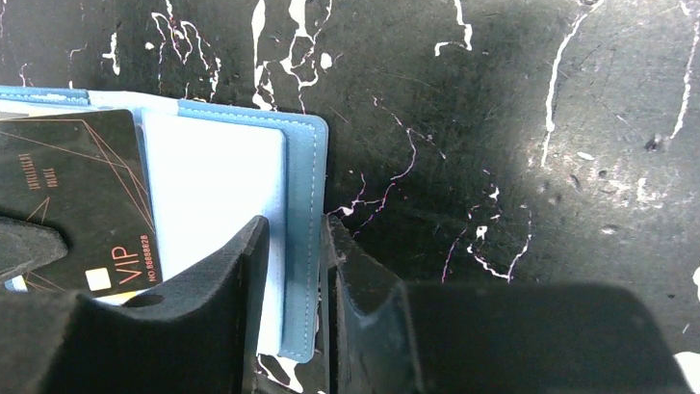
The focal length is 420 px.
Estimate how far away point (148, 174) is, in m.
0.168
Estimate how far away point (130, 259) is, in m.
0.179
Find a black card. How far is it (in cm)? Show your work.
Position in the image: (62, 166)
Edges: (9, 214), (148, 191)
Apparent size = √((148 − 9)² + (214 − 191)²) = 141 px
True size ≈ 5.2 cm
Depth = focal length × true size ÷ apparent size = 420 × 5.2 ÷ 141 = 15.5 cm
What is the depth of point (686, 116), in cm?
10.2
